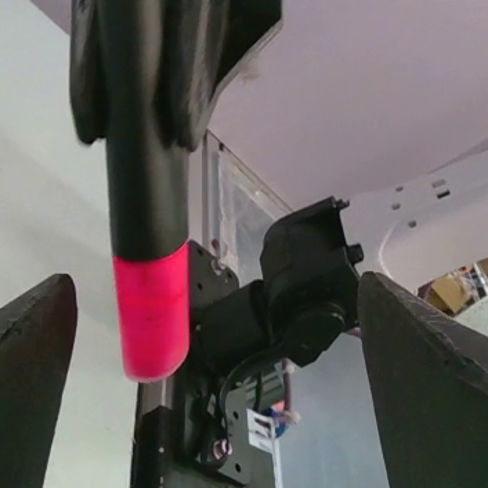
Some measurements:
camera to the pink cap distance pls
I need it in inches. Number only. 5.3
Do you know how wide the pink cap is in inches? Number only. 0.6
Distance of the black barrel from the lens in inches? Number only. 4.6
